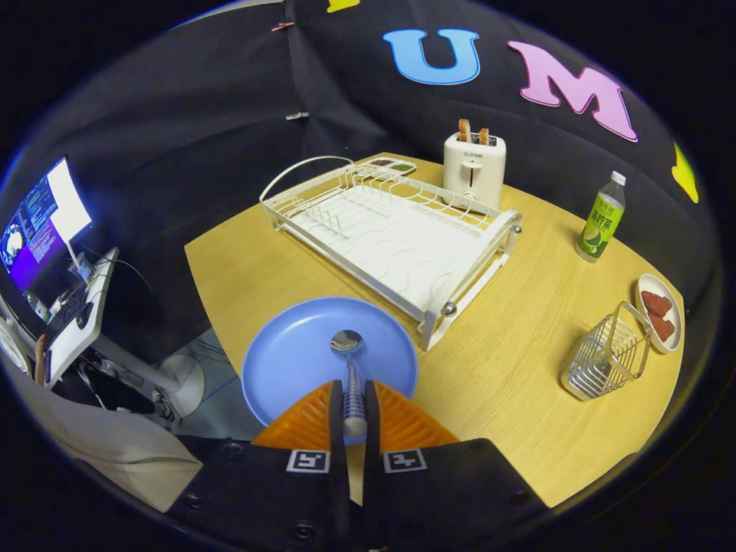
The blue plate seen at (289,360) appears at a camera distance of twenty-six centimetres.
The spot at (187,409) appears at a camera distance of eighty-one centimetres.
The spot at (530,199) appears at a camera distance of fifty-two centimetres.
The spot at (424,225) appears at a camera distance of forty-five centimetres.
